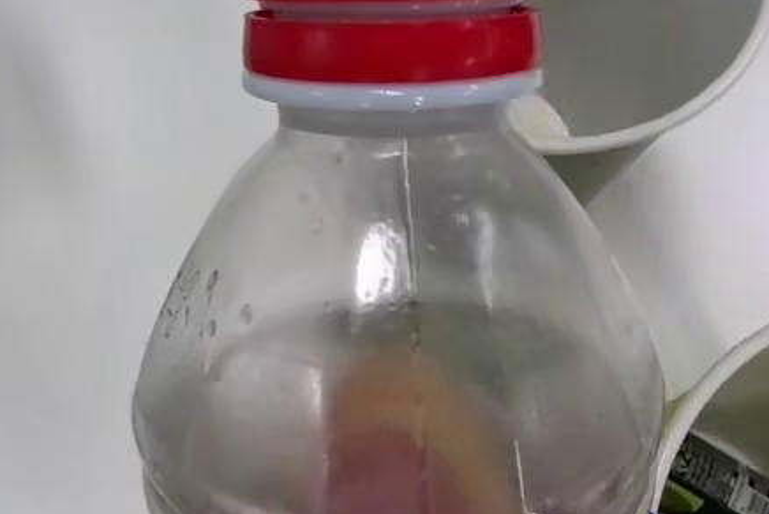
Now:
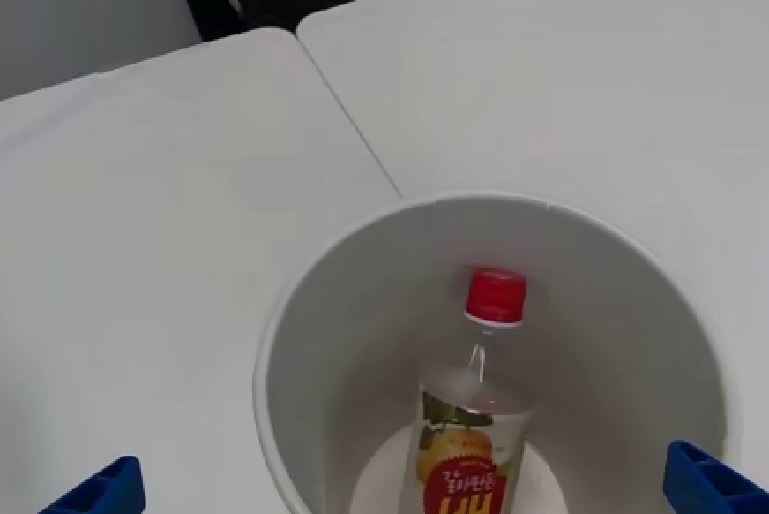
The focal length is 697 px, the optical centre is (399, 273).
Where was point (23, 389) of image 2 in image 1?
[33, 38]
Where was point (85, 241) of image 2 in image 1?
out of view
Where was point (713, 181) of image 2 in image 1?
out of view
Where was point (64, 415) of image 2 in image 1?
[78, 64]
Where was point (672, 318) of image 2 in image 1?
out of view
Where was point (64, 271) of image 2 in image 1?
out of view
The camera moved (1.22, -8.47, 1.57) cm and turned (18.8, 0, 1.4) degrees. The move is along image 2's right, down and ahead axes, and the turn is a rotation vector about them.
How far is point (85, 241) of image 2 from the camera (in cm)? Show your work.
Same point in image 1: out of view, so can't triangulate
Depth ≈ 62.8 cm
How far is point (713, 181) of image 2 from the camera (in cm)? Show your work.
Same point in image 1: out of view, so can't triangulate
Depth ≈ 67.2 cm
